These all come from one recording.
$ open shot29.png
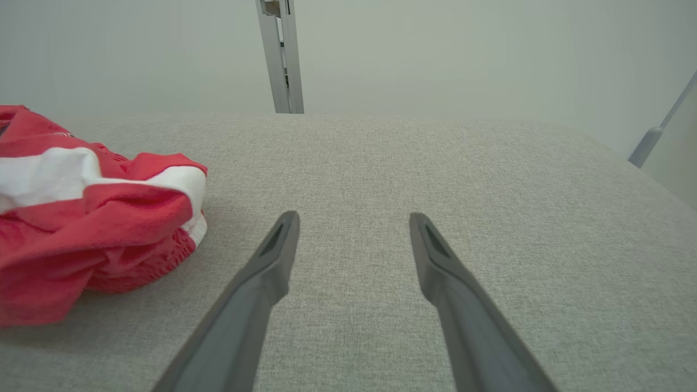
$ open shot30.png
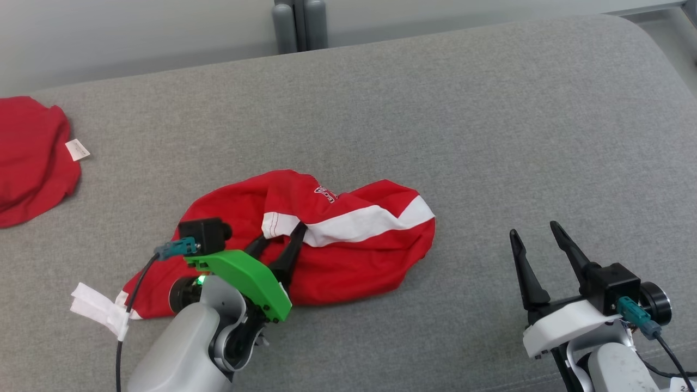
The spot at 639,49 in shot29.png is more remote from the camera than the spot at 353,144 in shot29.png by 11.1 inches.
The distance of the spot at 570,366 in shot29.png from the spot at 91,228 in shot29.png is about 9.8 inches.
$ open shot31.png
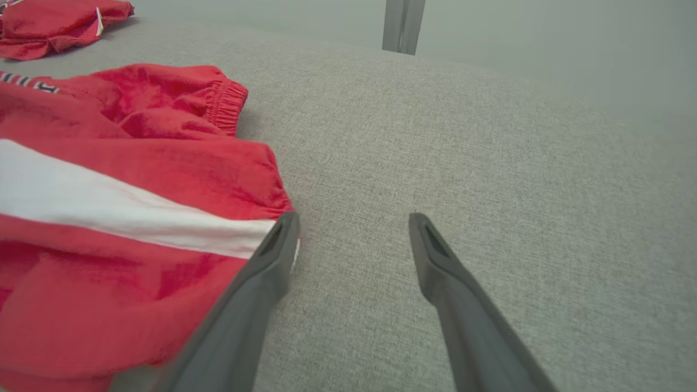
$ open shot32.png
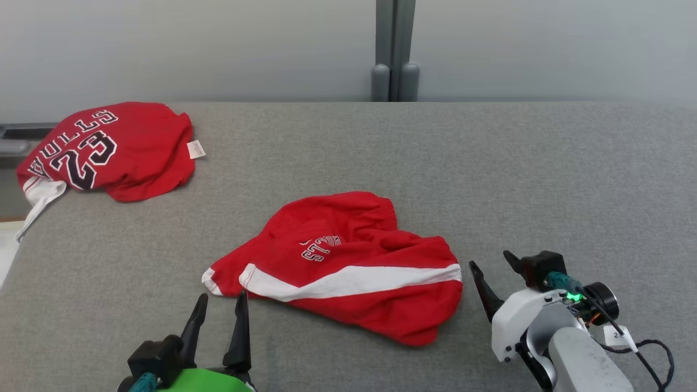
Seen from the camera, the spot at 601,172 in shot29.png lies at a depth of 11.7 inches.
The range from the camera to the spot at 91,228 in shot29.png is 4.7 inches.
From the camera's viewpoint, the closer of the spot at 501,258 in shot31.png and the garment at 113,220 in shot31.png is the garment at 113,220 in shot31.png.
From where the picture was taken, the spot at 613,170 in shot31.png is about 8.0 inches away.
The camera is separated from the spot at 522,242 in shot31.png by 6.3 inches.
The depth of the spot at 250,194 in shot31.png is 5.1 inches.
